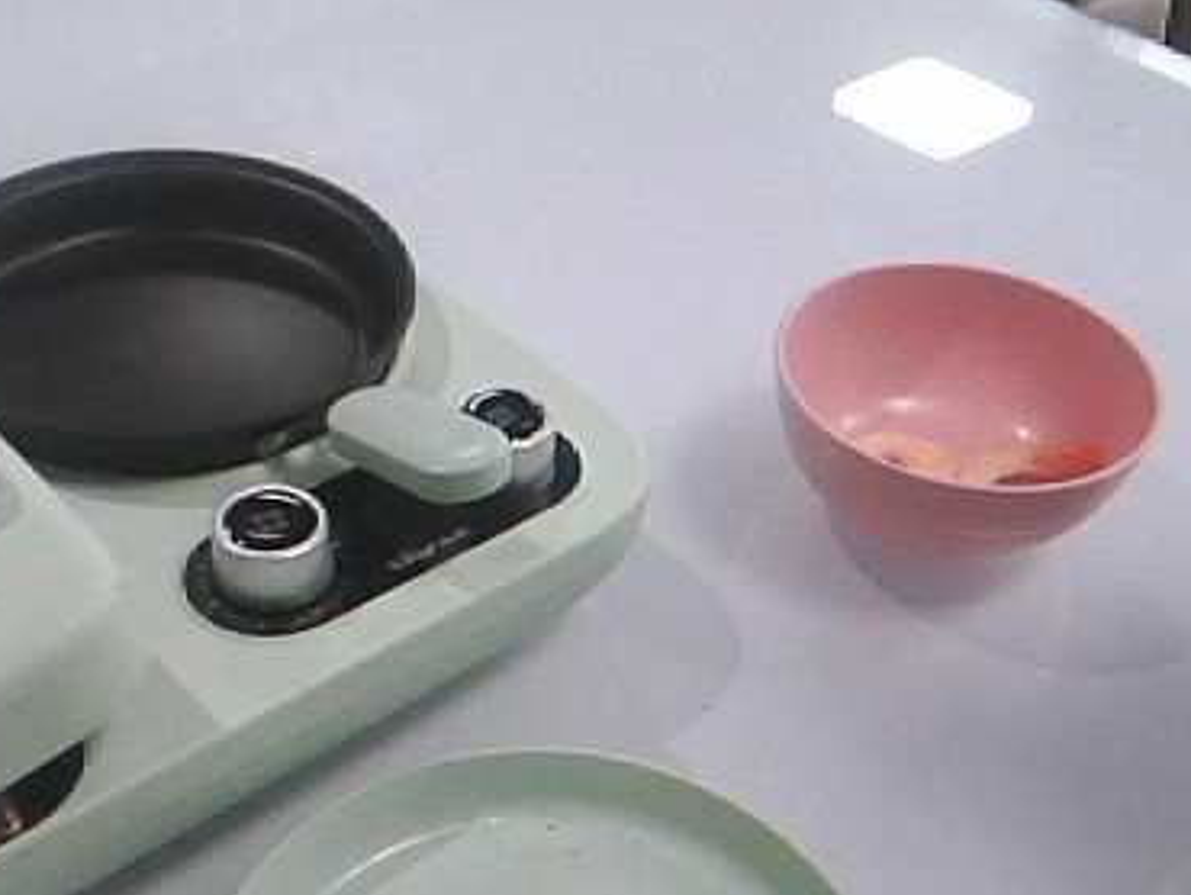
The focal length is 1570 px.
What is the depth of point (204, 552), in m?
0.457
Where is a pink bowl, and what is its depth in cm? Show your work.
Position in the image: (983, 362)
Opposite edges: (783, 408), (1157, 408)
Span in the image = 1157 − 783 = 374 px
Actual span ≈ 13.2 cm
Depth = focal length × actual span ÷ span in the image = 1570 × 13.2 ÷ 374 = 55.4 cm
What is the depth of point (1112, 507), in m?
0.599
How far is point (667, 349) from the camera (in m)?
0.650
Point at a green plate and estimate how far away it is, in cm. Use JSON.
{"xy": [568, 838], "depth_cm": 46.5}
